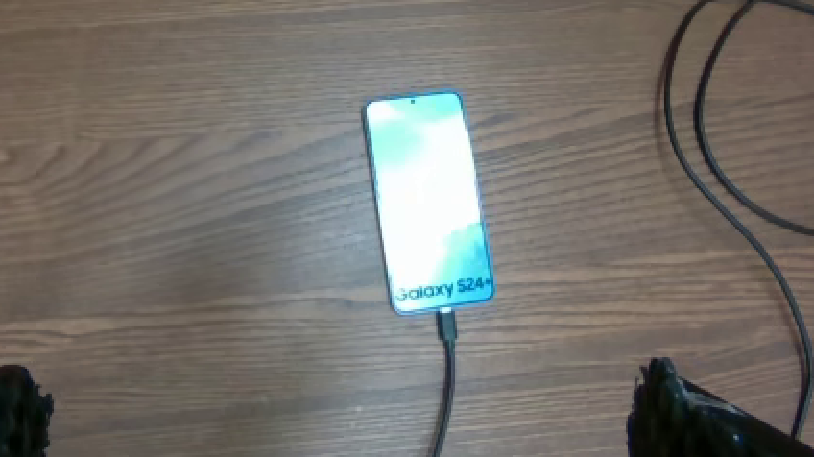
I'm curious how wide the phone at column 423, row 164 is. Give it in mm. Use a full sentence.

From the image, the width of the phone at column 423, row 164 is estimated at 75 mm.

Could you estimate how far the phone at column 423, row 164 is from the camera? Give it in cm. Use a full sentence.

The phone at column 423, row 164 is at a depth of 46 cm.

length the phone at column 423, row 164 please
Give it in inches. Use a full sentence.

From one end to the other, the phone at column 423, row 164 is roughly 6 in.

